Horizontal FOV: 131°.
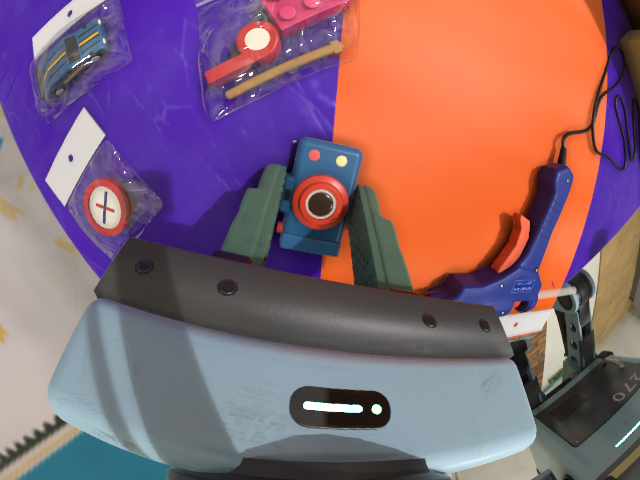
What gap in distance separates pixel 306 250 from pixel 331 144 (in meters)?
0.058

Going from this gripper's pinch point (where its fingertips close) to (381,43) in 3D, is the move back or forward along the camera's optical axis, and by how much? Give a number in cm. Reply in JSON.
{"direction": "back", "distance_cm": 2.7}

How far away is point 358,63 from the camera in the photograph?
12.7cm

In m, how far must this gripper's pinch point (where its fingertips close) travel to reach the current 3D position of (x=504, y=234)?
0.140

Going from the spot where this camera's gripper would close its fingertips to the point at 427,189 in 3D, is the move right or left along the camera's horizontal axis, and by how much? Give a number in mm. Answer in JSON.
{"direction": "right", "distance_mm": 65}

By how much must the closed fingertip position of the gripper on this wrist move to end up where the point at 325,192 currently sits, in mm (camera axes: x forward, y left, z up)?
(-13, -4, -3)

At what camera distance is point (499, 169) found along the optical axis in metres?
0.155

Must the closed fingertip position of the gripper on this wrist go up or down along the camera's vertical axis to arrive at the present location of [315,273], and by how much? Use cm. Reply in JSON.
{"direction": "down", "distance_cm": 4.8}

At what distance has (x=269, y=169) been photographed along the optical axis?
0.436ft

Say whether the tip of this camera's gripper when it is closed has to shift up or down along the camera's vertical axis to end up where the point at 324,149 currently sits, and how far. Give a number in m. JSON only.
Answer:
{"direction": "up", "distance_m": 0.018}

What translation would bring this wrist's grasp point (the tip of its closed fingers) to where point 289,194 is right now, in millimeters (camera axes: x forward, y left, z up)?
(-7, 15, -3)

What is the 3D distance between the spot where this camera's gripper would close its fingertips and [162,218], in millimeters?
96

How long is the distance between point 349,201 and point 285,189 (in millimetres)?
34

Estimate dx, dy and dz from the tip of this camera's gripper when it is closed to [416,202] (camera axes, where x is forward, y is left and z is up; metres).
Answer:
(0.010, -0.059, -0.004)

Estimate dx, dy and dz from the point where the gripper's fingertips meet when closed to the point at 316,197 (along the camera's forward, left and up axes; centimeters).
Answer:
(-1.3, 0.1, -0.6)

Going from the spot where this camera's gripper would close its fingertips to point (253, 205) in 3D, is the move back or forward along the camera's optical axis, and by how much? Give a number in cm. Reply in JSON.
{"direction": "back", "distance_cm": 4.4}

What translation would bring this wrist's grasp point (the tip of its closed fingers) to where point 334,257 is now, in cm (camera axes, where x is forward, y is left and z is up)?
(2.1, -1.0, -3.7)

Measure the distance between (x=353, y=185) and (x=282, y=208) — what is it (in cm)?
3.9

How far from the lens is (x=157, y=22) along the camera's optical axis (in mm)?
106

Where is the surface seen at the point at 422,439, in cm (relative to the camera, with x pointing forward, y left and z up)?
(4.1, -1.9, -3.8)
